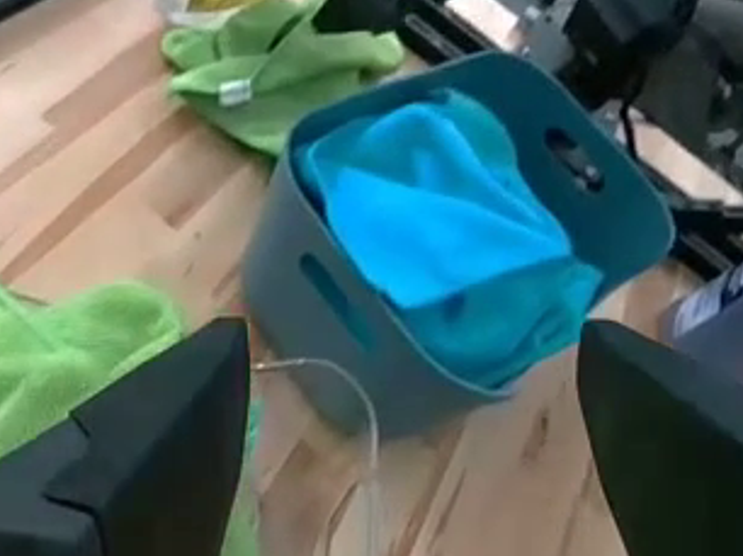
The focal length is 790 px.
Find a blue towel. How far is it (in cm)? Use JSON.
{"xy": [452, 239], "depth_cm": 43.1}
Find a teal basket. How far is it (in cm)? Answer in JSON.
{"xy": [324, 316], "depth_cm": 42.6}
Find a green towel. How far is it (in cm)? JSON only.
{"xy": [263, 69], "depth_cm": 56.9}
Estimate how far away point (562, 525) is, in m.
0.510
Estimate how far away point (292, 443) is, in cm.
45.6
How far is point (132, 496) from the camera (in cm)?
6.3
